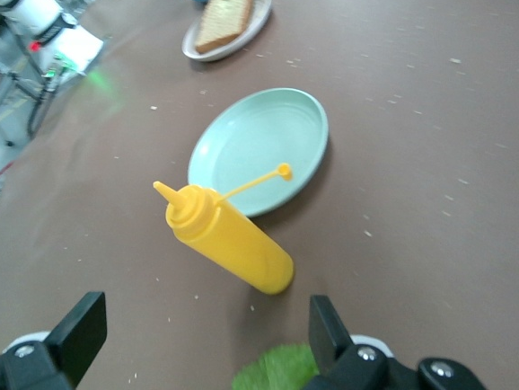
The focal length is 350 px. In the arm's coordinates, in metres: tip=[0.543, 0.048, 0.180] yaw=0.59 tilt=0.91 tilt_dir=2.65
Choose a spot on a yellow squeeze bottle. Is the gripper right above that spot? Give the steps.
Yellow squeeze bottle: at (202, 218)
Where the gripper would land: (335, 359)
Offset right in the picture ≈ -0.036 m
Offset up in the picture ≈ 0.077 m
Picture right, in the arm's axes = (cos(yaw), sin(yaw)) = (cos(0.59), sin(0.59)) = (0.831, 0.556)
Picture up, in the arm's axes = (-sin(yaw), cos(yaw)) = (-0.556, 0.831)
Move = offset right * picture right + offset up * picture up = -0.036 * (0.831, 0.556) + 0.077 * (-0.556, 0.831) = (-0.073, 0.044) m
Goal = tip + move = (0.543, 0.048) + (-0.073, 0.044) = (0.470, 0.092) m
Length of the move = sqrt((-0.073)^2 + 0.044^2) = 0.085 m
Lined up (within 0.02 m)? 0.085 >= 0.02, so no
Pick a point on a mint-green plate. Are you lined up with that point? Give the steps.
Mint-green plate: at (274, 127)
Where the gripper would land: (335, 359)
Offset right in the picture ≈ -0.027 m
Offset up in the picture ≈ 0.287 m
Picture right, in the arm's axes = (cos(yaw), sin(yaw)) = (cos(0.59), sin(0.59)) = (0.831, 0.556)
Picture up, in the arm's axes = (-sin(yaw), cos(yaw)) = (-0.556, 0.831)
Move = offset right * picture right + offset up * picture up = -0.027 * (0.831, 0.556) + 0.287 * (-0.556, 0.831) = (-0.182, 0.223) m
Goal = tip + move = (0.543, 0.048) + (-0.182, 0.223) = (0.361, 0.271) m
Length of the move = sqrt((-0.182)^2 + 0.223^2) = 0.288 m
Lined up (within 0.02 m)? 0.288 >= 0.02, so no
